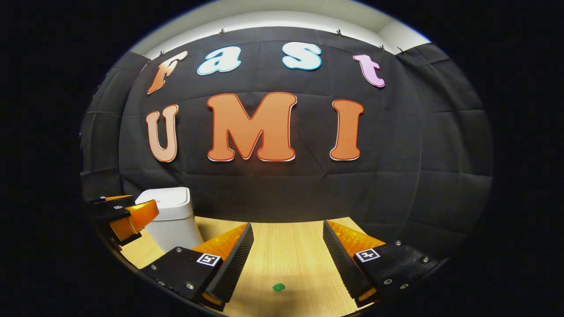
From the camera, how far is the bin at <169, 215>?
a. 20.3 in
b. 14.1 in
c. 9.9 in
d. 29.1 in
c.
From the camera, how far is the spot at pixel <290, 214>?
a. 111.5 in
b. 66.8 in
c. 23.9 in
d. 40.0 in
c.
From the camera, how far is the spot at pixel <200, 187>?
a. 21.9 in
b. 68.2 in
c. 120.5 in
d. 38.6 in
a.
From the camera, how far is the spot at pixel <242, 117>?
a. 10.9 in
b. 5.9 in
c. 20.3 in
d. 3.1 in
c.
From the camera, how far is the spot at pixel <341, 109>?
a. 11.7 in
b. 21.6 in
b.
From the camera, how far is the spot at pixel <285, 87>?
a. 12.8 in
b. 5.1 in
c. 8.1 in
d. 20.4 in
d.
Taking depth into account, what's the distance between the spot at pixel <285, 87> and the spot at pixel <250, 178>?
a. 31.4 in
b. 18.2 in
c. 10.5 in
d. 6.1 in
b.
